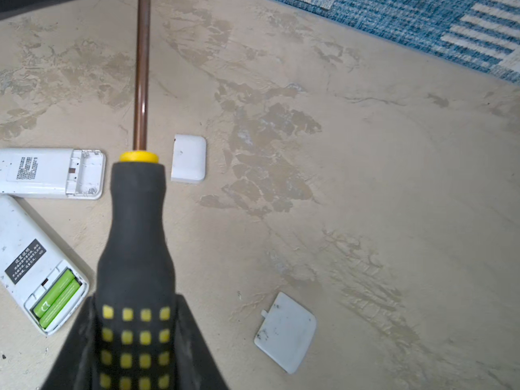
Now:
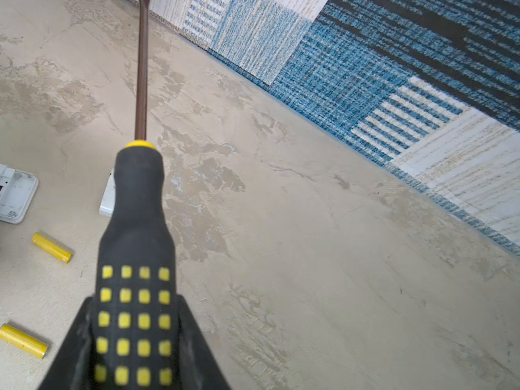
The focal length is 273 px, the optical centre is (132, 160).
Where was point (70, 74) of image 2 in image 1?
[111, 48]
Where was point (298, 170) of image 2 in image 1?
[380, 97]
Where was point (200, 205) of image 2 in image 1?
[274, 154]
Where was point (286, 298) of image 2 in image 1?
[390, 235]
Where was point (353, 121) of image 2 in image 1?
[444, 26]
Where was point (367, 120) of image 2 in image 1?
[463, 20]
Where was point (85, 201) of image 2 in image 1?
hidden
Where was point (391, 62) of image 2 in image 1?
out of view
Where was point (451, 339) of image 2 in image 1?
out of view
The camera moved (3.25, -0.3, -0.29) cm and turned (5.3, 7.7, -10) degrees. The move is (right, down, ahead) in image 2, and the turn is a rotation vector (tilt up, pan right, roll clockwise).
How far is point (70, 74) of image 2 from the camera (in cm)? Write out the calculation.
Match in image 1: (111, 48)
Lens distortion: small, but non-square pixels can throw off triangulation
Depth by eye: about 41.4 cm
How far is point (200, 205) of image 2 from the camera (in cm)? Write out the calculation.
Match in image 1: (274, 154)
Lens distortion: small
With the camera's turn undone = (274, 154) rotated by (-5.3, -7.7, 10) degrees = (228, 199)
Parallax in x = 228 - 200 = 28 px
Pixels from centre = 228 - 132 = 96 px
Depth = (focal length * move right - pixels from centre * move ahead) / parallax = (273 * 3.25 - 96 * (-0.29)) / 28 = (887.25 - (-27.84)) / 28 = 915.09 / 28 = 32.7 cm
